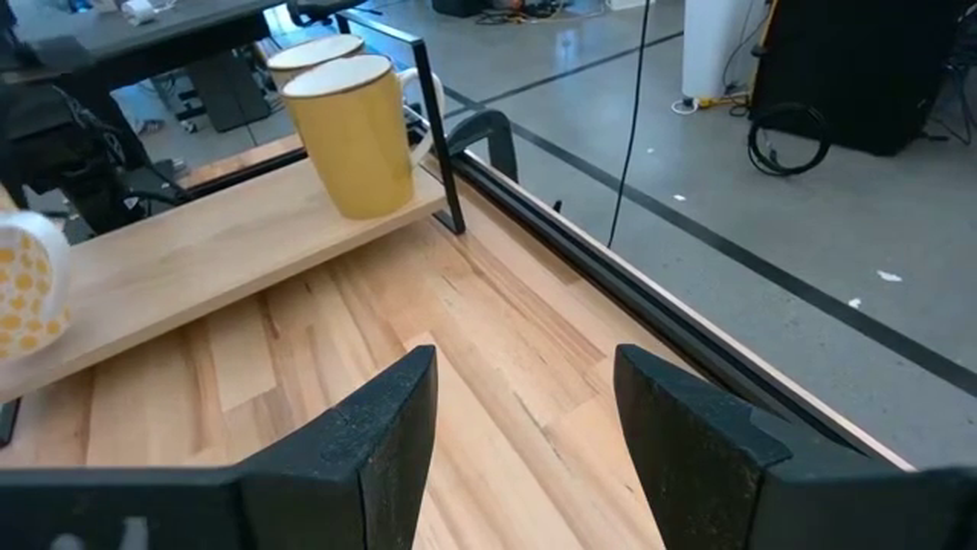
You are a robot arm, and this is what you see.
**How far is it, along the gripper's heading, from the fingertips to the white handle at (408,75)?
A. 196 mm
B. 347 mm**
B

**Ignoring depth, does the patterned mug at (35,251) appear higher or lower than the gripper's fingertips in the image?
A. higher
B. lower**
A

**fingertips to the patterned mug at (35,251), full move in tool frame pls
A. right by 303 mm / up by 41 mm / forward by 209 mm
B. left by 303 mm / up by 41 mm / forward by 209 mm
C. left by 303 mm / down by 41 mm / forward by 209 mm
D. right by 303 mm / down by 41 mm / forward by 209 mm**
C

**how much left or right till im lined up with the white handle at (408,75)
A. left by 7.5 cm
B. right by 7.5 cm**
A

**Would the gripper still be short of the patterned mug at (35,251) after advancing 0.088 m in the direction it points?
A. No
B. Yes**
B

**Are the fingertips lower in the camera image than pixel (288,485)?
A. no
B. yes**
A

